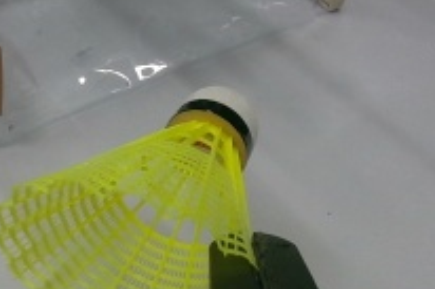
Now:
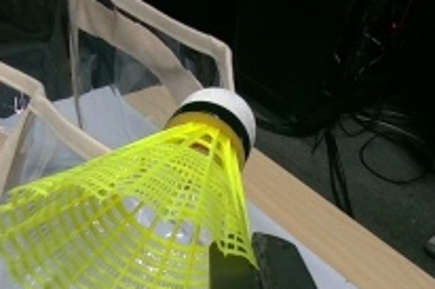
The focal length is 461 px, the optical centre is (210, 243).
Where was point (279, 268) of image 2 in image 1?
on the gripper
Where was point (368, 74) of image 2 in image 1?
out of view
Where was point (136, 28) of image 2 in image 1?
out of view
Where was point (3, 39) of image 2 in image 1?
out of view
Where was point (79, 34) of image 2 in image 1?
out of view
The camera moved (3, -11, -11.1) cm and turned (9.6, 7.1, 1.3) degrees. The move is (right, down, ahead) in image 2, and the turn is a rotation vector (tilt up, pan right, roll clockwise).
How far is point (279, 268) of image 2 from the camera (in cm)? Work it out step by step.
Match in image 1: it moves with the camera, so can't triangulate
Estimated depth ≈ 9.2 cm
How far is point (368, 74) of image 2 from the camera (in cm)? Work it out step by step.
Match in image 1: out of view, so can't triangulate
Estimated depth ≈ 177.6 cm
